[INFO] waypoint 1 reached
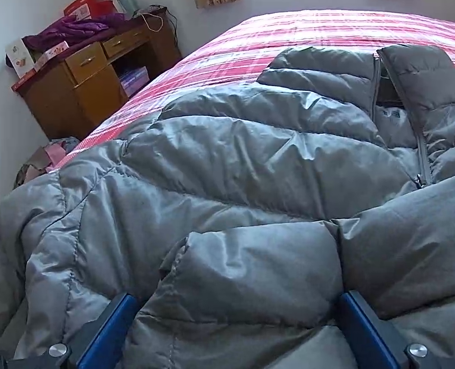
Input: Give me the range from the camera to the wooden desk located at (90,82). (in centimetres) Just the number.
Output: 122.4
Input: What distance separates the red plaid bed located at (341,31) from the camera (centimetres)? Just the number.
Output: 48.1
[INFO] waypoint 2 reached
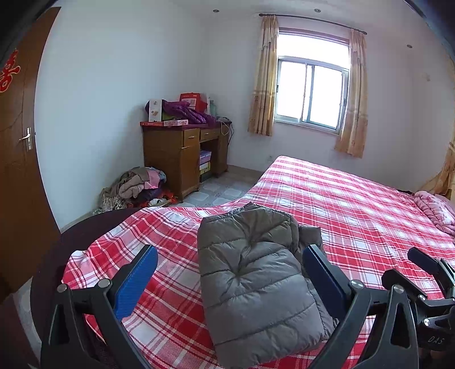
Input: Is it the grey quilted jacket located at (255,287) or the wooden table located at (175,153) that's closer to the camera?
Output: grey quilted jacket
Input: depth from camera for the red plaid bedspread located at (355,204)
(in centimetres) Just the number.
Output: 74.9
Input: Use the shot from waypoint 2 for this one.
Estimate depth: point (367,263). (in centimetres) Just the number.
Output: 38.8
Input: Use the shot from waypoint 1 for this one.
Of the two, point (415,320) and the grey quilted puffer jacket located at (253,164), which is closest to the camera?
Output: point (415,320)
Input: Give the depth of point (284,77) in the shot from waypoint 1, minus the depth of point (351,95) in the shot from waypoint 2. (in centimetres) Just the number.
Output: -128.8
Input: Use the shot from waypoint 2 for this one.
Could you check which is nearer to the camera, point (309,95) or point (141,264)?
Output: point (141,264)
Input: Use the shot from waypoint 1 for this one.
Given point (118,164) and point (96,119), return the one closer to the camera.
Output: point (118,164)
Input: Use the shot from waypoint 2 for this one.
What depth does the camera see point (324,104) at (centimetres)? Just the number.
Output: 182.6
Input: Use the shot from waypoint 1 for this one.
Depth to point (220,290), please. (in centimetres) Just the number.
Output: 8.3
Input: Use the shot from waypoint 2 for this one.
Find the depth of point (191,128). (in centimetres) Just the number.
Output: 158.1
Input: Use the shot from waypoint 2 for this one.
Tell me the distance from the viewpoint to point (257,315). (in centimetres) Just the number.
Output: 18.5
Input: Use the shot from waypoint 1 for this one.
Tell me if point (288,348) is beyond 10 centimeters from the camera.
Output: No.
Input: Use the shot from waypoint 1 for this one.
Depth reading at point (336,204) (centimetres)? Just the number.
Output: 11.5
